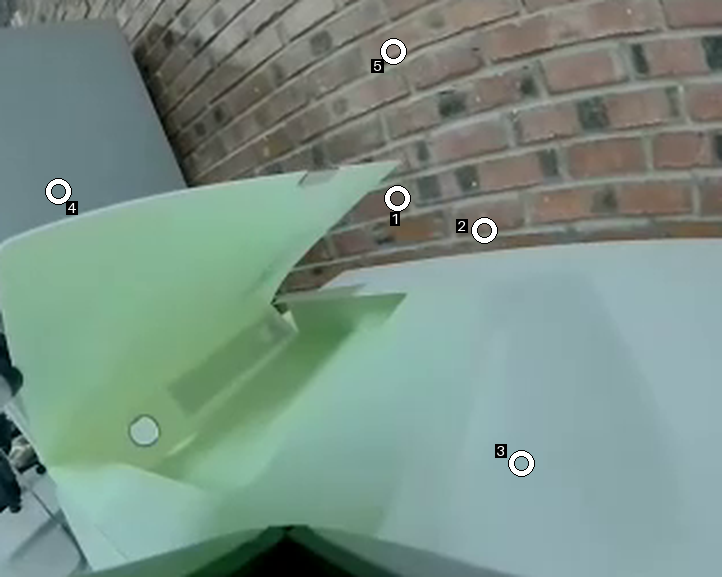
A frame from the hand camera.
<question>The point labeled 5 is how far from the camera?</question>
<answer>~51.0 cm</answer>
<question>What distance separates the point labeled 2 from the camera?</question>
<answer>~56.4 cm</answer>
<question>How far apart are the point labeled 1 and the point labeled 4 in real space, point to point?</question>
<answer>~62.0 cm</answer>
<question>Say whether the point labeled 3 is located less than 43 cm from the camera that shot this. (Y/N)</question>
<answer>Y</answer>
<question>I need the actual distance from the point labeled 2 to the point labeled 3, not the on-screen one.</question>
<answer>~44.1 cm</answer>
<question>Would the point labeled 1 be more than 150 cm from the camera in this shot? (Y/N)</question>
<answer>N</answer>
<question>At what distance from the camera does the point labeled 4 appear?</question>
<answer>~49.4 cm</answer>
